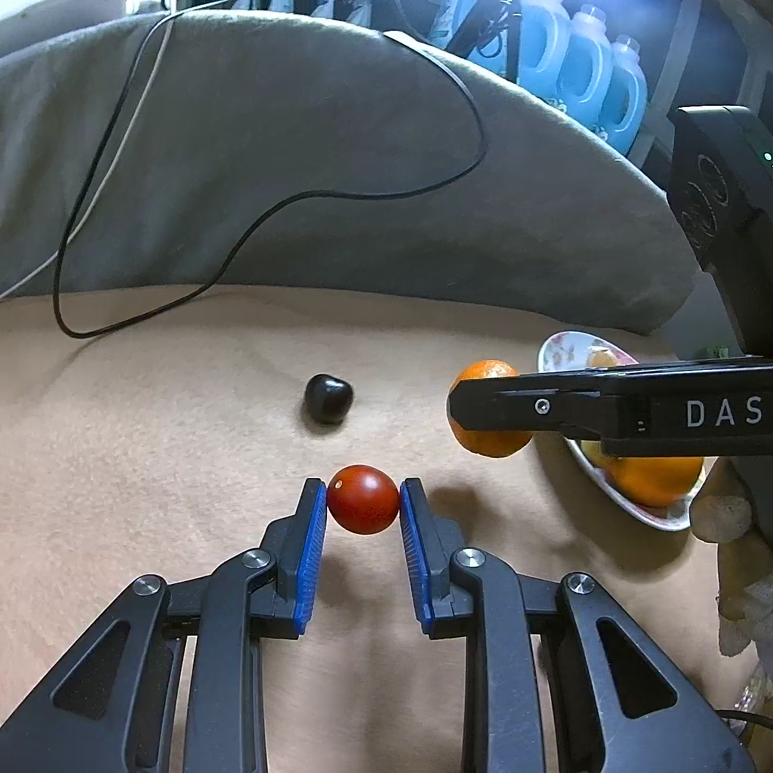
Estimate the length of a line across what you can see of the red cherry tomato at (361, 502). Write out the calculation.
True size ≈ 2.3 cm
Edges: (350, 532), (375, 467)
Size in pixels = √((375 - 350)² + (532 - 467)²) = 70 px
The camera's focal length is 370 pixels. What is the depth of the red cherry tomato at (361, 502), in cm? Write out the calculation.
Distance from the camera = focal length × true size / size in pixels = 370 × 2.3 / 70 = 12.2 cm
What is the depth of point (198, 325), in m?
0.204
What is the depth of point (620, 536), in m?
0.176
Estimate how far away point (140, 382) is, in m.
0.167
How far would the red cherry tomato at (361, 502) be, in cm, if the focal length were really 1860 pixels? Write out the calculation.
Distance from the camera = focal length × true size / size in pixels = 1860 × 2.3 / 70 = 61.1 cm
